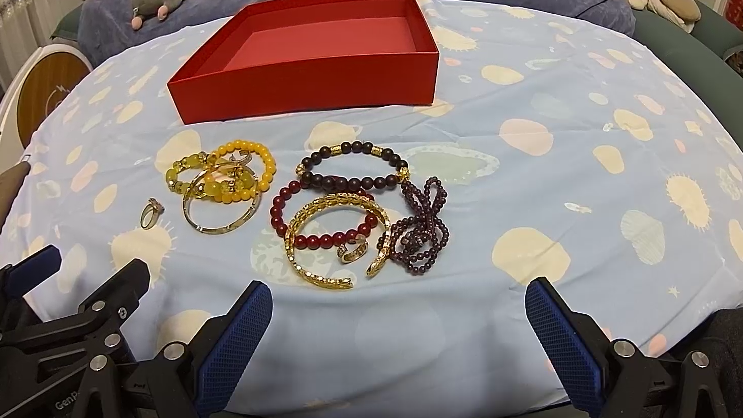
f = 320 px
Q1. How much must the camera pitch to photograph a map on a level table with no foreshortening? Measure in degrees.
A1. 37

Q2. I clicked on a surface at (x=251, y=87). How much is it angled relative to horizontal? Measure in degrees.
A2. 89

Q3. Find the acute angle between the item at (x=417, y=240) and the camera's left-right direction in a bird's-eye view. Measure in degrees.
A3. 83

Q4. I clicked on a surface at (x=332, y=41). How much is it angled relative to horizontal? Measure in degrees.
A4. 1

